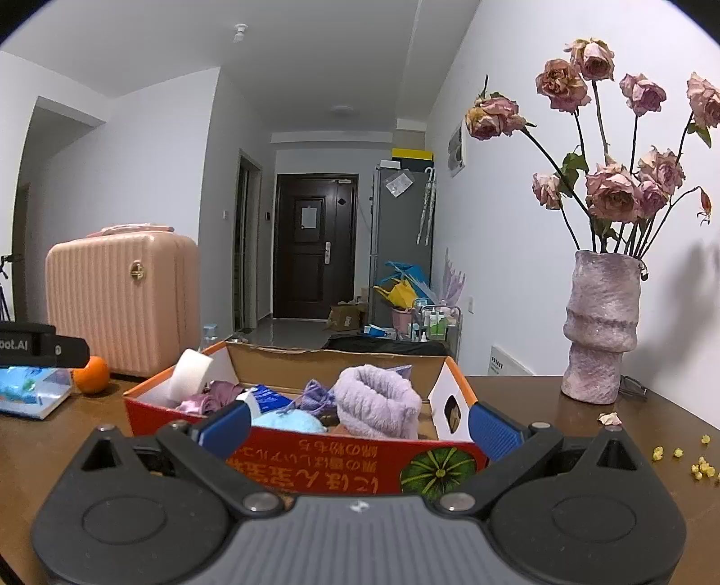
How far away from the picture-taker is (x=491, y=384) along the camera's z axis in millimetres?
543

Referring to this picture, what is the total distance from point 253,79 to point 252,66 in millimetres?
262

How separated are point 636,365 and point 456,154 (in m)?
1.906

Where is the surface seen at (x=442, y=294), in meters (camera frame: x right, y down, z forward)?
(0.623, -0.238, 2.519)

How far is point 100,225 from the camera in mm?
2435

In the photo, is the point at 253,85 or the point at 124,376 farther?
the point at 253,85

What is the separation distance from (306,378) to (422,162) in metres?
2.981

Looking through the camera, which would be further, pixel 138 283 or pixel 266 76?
pixel 266 76

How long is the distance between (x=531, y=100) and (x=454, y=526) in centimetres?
143.2

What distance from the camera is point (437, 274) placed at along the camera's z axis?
8.881 ft

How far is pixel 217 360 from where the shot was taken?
0.443m

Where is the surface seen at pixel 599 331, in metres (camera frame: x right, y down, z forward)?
(0.363, 0.010, 0.415)

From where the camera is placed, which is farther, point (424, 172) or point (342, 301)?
point (342, 301)

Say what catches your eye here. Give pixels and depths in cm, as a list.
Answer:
- box [315,464]: 24.3 cm

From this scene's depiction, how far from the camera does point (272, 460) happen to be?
247mm

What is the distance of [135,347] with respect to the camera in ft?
1.445

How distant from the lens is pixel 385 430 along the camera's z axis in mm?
267

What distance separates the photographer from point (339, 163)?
444.4 cm
